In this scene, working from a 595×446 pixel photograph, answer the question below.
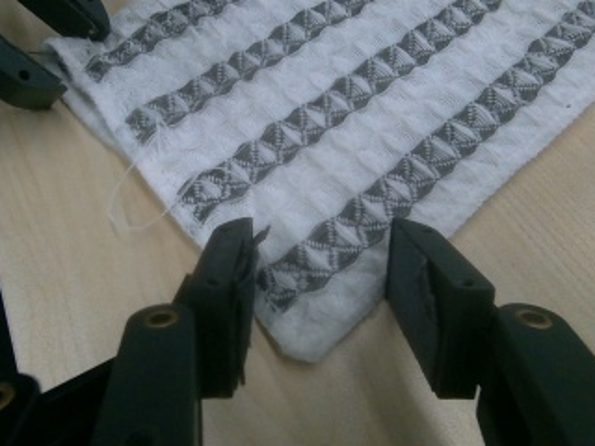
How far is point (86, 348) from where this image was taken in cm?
10.5

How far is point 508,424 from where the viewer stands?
6.2 centimetres

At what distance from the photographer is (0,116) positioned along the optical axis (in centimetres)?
13.7

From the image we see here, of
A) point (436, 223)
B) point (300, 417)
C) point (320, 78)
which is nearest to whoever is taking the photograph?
point (300, 417)

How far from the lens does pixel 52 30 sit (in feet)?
0.507

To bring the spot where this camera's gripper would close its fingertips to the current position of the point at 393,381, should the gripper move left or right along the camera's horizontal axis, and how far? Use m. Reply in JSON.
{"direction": "right", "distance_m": 0.019}

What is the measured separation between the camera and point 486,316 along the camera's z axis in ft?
0.222

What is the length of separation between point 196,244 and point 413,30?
0.112 metres

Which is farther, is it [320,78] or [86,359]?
[320,78]

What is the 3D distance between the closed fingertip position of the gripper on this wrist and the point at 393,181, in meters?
0.033

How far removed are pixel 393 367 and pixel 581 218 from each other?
0.072 m

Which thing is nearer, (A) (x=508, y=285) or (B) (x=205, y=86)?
(A) (x=508, y=285)

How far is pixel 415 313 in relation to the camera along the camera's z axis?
8.0 cm

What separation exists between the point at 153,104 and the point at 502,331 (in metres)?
0.122

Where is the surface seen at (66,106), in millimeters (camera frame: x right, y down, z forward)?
(-81, -41, 139)

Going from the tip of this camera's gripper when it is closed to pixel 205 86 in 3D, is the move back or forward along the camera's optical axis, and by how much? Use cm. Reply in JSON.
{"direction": "forward", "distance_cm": 2.6}

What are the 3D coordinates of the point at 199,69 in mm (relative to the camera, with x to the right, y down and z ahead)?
(-35, -54, 142)

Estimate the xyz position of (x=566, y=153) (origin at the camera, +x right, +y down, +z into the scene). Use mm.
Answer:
(85, -22, 130)

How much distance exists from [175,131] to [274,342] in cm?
7.5

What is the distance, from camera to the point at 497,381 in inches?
2.60

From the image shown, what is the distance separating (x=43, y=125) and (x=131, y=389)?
0.120 metres

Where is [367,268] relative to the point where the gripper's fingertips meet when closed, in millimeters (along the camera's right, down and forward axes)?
(14, 6, 1)

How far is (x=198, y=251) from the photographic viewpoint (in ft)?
0.382

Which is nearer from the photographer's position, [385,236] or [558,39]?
[385,236]

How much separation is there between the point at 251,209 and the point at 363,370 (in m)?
0.054

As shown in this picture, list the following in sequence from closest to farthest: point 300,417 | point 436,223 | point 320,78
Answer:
1. point 300,417
2. point 436,223
3. point 320,78

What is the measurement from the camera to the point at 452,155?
129 millimetres
